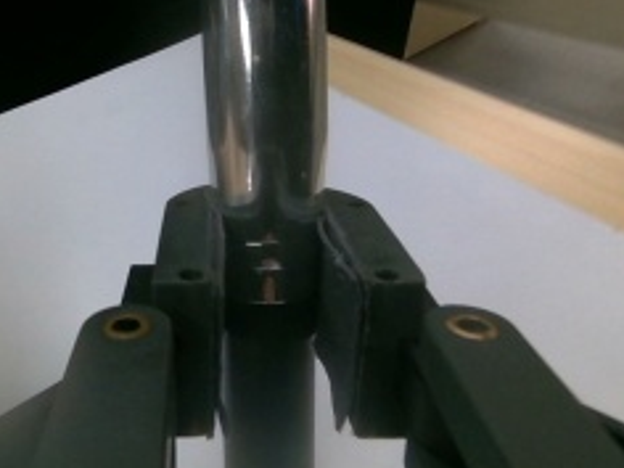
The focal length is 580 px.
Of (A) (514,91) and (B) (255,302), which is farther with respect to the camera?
(A) (514,91)

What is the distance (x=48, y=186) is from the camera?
0.366 meters

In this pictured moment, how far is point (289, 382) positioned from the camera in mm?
84

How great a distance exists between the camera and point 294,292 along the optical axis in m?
0.081

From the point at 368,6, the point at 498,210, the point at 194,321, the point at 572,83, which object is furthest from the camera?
the point at 572,83

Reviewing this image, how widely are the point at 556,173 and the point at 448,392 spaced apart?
1.151ft

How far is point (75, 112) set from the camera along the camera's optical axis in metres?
0.441

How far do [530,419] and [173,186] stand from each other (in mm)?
323

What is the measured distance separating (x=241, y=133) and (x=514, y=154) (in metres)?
0.357

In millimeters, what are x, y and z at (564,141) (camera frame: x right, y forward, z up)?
(164, 410, 62)

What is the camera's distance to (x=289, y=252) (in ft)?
0.258

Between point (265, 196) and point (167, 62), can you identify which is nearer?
point (265, 196)

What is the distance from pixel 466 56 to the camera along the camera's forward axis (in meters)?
1.894

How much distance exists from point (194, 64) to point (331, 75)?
12.1cm

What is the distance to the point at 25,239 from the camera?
0.327 meters

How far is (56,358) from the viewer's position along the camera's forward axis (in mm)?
262

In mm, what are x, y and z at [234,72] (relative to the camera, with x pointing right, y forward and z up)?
(-10, 71, 20)

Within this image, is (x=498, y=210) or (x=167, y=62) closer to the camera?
(x=498, y=210)

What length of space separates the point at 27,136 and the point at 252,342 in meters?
0.408

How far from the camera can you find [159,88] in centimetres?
46.3

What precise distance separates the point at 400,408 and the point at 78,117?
42.3 centimetres

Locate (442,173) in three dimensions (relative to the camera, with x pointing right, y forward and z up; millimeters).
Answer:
(76, 359, 37)

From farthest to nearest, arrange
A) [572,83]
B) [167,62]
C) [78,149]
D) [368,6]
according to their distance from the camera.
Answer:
[572,83]
[368,6]
[167,62]
[78,149]
